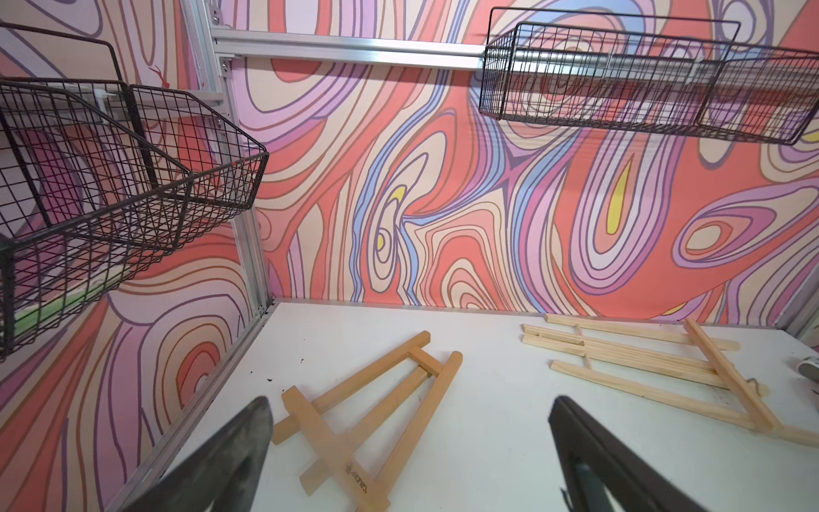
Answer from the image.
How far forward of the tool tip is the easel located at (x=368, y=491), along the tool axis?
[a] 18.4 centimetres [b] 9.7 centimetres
b
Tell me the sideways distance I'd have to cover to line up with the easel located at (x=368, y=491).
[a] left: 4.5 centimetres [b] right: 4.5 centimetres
a
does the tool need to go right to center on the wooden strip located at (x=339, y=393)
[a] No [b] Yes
a
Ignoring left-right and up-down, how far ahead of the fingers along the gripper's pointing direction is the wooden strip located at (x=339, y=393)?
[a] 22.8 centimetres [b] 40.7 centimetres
a
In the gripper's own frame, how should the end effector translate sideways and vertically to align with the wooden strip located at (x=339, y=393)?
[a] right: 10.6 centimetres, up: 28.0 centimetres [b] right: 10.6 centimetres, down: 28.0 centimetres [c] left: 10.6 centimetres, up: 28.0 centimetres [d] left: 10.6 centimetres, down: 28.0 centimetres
d
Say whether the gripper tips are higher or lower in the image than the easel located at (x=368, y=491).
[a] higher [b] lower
a
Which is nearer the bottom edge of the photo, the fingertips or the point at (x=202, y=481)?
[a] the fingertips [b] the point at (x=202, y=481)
b
